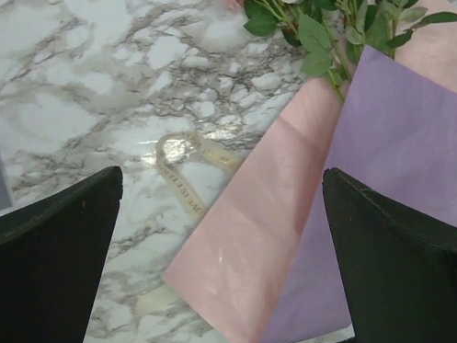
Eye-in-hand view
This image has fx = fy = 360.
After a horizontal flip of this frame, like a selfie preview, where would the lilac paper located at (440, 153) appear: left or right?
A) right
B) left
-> B) left
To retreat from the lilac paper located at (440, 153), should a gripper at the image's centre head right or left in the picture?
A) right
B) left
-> B) left
